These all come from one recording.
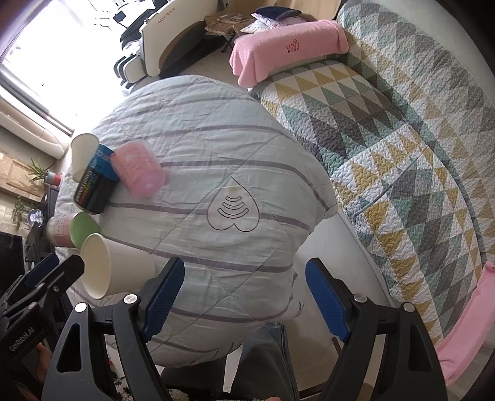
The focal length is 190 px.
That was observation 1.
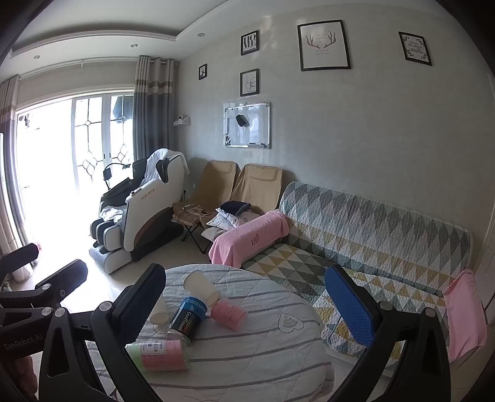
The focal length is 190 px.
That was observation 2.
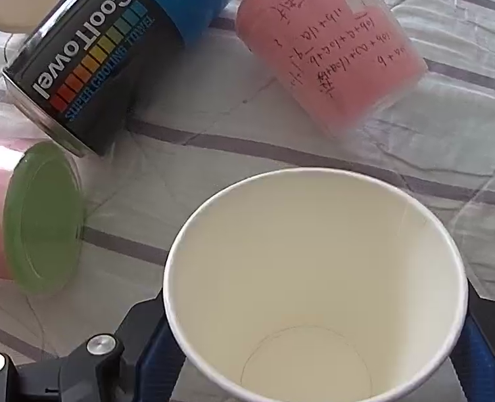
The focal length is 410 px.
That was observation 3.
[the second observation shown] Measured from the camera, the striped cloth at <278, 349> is 33.3 cm away.
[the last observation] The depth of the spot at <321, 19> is 14.3 cm.
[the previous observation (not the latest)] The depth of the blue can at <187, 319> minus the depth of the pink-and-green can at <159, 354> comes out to 10.1 cm.
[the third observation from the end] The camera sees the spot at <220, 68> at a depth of 131.8 cm.
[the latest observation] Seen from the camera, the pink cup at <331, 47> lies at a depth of 14.5 cm.
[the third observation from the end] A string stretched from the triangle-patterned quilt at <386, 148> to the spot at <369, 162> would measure 13.0 cm.
